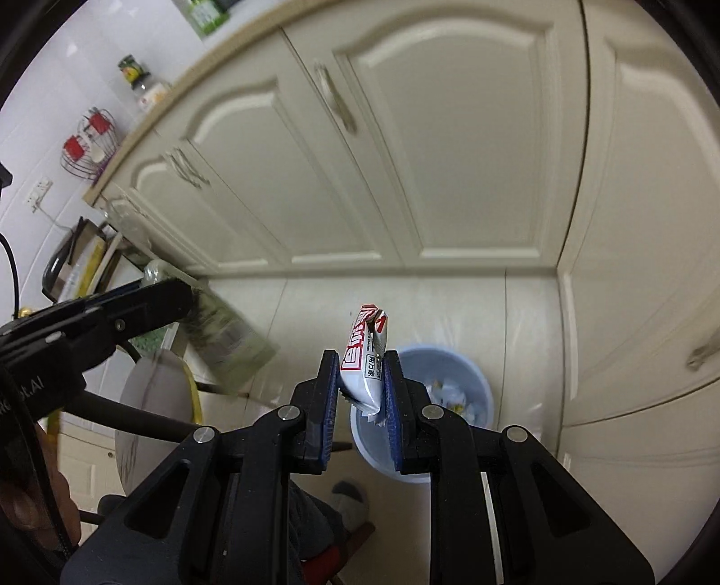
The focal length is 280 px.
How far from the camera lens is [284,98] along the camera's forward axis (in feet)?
1.204

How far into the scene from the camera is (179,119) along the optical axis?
1.345ft

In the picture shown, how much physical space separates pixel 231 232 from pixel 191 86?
0.505m

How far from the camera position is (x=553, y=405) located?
499mm

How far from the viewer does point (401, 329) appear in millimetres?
761

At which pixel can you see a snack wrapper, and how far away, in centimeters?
[367, 355], 10.8 centimeters

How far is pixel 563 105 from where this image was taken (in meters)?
0.254

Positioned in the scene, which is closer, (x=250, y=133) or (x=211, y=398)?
(x=250, y=133)

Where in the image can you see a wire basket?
(88, 144)

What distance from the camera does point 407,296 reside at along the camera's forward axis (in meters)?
0.801

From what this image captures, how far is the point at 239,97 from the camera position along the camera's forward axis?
0.366 metres

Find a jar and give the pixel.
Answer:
[134, 72]

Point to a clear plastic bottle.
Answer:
(224, 341)

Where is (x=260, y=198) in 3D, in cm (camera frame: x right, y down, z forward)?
(-23.5, -22.2, 62.0)

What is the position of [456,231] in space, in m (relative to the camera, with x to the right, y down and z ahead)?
(0.221, -0.132, 0.583)

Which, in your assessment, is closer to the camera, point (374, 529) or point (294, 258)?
point (374, 529)

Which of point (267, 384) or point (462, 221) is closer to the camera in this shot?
point (462, 221)

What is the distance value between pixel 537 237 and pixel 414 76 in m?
0.431

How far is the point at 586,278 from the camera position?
0.419 meters

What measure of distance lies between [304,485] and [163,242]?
1.064m

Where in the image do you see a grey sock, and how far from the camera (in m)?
[351, 495], 0.580 m

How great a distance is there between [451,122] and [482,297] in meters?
0.490
